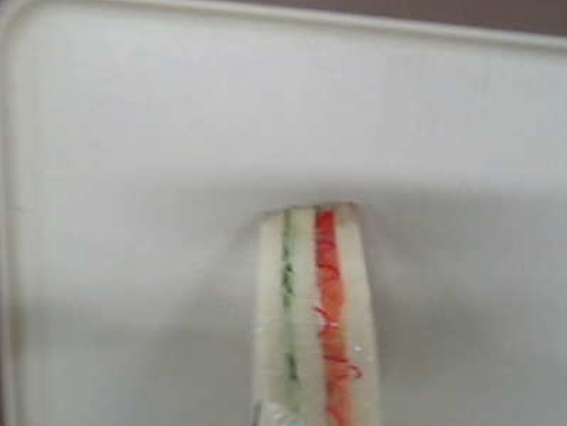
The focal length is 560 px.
What is the depth value of the surface at column 340, row 150 (cm)? Leave out the unit.
27.5
What is the depth value of the surface at column 73, row 343 (cm)? Leave out the unit.
29.9
What is the depth value of the surface at column 6, row 319 (cm)? Leave out the unit.
29.7
What is the depth value of the surface at column 373, row 240 (cm)? Leave out the unit.
28.3
What is the depth value of the surface at column 357, row 415 (cm)? Leave out the unit.
19.9
What is the depth value of the surface at column 242, row 192 (cm)? Leave out the unit.
28.0
Camera-to-surface at column 416, row 163 range (cm)? Leave out the unit.
27.6
